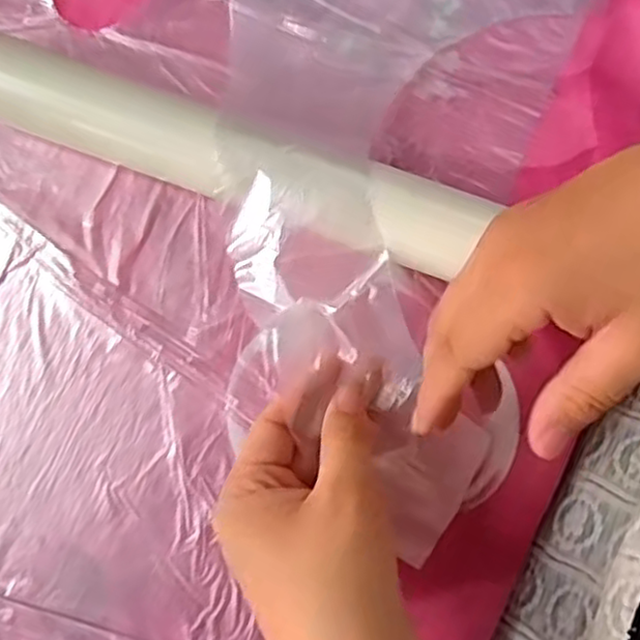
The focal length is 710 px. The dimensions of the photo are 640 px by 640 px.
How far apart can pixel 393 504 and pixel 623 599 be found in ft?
0.318

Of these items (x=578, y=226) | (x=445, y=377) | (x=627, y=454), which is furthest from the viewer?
(x=627, y=454)

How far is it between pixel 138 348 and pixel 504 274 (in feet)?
0.602

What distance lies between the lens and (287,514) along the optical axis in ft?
0.862

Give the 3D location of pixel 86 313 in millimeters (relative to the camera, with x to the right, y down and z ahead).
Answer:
(-106, -4, 338)

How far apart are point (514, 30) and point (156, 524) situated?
283 mm

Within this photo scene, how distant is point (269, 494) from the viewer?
10.70 inches

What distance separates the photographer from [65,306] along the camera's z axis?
0.338 metres

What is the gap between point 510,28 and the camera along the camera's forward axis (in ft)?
1.079

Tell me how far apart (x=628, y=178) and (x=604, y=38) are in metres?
0.147

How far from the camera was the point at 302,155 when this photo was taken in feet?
0.981

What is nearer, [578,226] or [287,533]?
[578,226]

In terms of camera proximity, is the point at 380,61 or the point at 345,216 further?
the point at 380,61

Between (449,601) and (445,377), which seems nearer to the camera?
(445,377)

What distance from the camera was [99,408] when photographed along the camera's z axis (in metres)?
0.336

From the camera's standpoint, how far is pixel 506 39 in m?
0.329

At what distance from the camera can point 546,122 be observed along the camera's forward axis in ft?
1.064

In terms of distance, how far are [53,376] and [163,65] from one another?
0.156 metres

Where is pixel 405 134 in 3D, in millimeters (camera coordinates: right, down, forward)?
(41, -90, 332)

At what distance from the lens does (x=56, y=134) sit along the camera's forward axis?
0.325m

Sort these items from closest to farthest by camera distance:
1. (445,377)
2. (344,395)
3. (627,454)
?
(445,377)
(344,395)
(627,454)

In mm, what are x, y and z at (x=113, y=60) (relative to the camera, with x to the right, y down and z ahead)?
(-101, -128, 348)
